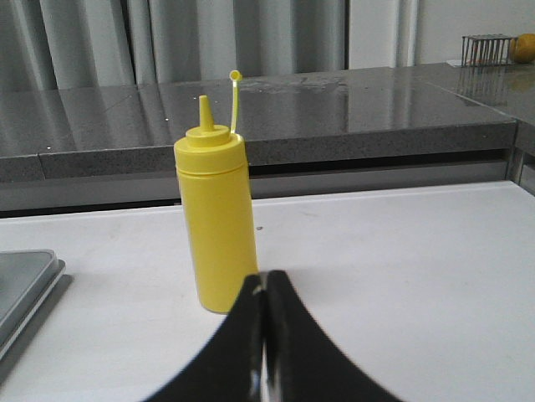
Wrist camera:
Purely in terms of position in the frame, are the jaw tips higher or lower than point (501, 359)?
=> Higher.
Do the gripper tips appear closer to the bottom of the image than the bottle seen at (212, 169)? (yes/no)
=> Yes.
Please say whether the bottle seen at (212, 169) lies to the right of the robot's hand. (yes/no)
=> No.
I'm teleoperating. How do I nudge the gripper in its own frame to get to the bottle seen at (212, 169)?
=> 1.8 inches left; 1.2 inches down; 8.7 inches forward.
